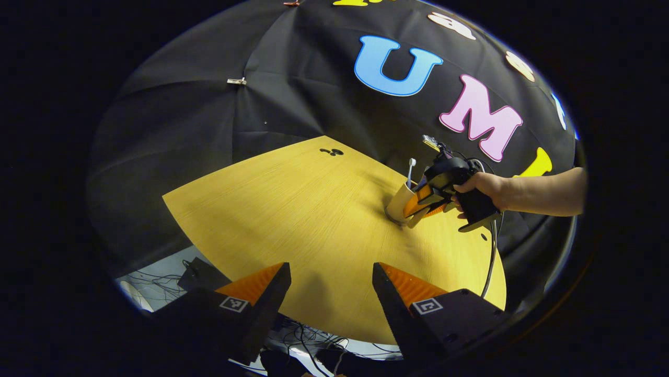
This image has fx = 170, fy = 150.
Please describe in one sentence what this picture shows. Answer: A wide-angle view shows a light wooden tabletop in front of black fabric decorated with large colourful letters, with a person's hand operating a gripper device at the right and a pair of orange and black gripper fingers in the foreground.
Does the shiny metal clip seen at (236, 81) lie beyond 27 cm of the camera? Answer: Yes.
Report the point-to-point distance between the point at (344, 95) and the shiny metal clip seen at (236, 81). Answer: Around 46.8 cm.
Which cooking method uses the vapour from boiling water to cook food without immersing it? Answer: Steaming
which one is more distant the point at (436, 262) or the point at (296, 256) Answer: The point at (436, 262).
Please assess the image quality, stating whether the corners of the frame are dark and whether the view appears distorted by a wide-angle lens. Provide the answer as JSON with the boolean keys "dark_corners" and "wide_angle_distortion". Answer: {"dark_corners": true, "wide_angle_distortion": true}
